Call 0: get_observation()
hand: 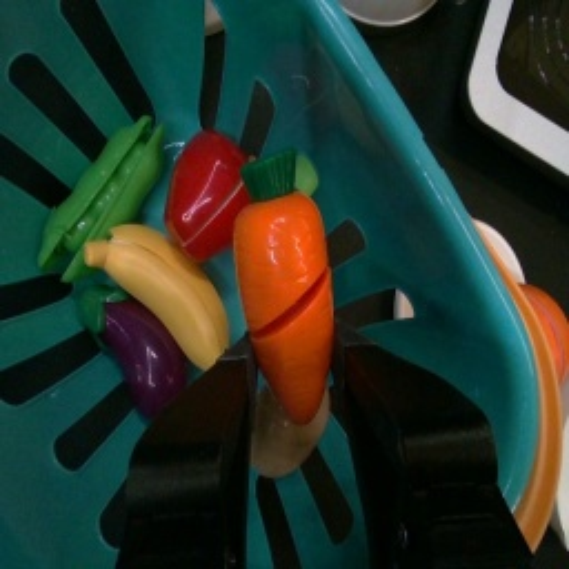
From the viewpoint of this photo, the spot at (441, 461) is 2.8 in away.
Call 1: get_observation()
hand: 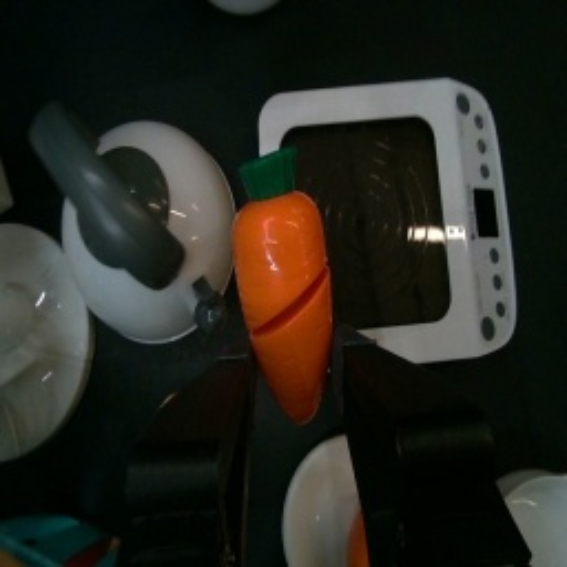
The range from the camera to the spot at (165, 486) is 2.7 in.
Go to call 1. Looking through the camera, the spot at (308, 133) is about 9.3 in away.
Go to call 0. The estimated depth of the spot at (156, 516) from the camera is 2.7 in.
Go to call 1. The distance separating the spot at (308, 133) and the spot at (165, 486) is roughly 8.0 in.
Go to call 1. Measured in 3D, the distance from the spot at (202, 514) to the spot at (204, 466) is 0.3 in.
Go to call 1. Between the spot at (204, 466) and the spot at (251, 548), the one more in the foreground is the spot at (204, 466).
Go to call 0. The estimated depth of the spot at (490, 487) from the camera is 2.8 in.
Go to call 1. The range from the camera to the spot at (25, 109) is 10.1 in.
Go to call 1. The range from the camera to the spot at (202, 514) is 2.8 in.
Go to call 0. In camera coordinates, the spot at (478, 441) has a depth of 2.9 in.
